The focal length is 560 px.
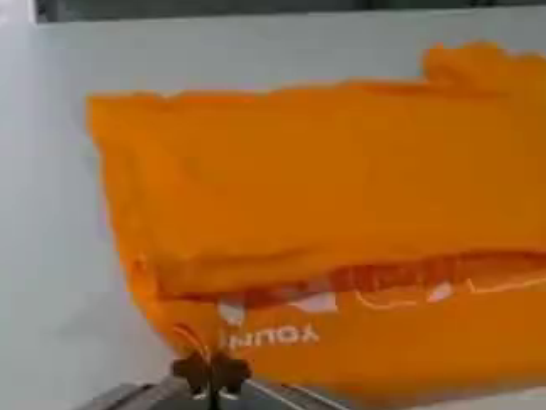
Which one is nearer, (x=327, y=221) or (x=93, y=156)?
(x=327, y=221)

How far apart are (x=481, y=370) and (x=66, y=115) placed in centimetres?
33.0

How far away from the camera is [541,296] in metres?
0.304

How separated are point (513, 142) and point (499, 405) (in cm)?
24.7

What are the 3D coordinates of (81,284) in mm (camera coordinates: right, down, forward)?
(-97, 40, 269)

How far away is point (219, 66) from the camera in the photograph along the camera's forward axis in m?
0.534

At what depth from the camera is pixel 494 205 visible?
0.366 metres

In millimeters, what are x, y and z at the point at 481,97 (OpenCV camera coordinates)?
(170, -89, 506)

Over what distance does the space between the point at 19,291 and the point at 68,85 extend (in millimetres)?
259

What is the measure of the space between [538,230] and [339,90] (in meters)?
0.202

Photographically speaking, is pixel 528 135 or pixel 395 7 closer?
pixel 528 135

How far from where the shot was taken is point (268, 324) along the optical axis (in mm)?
257

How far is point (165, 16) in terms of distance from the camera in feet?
4.944

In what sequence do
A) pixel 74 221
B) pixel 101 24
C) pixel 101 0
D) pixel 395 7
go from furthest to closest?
1. pixel 395 7
2. pixel 101 0
3. pixel 101 24
4. pixel 74 221

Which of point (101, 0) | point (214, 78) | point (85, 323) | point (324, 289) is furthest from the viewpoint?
point (101, 0)

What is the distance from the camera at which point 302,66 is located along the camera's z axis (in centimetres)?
56.0

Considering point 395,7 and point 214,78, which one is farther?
point 395,7

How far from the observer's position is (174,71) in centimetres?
51.4

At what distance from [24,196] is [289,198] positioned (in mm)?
163

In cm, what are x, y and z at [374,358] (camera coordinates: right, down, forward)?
(4.2, 6.5, 24.4)

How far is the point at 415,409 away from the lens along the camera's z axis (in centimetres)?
23.5

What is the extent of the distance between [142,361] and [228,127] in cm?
21.7

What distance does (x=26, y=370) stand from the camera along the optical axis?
0.221 meters
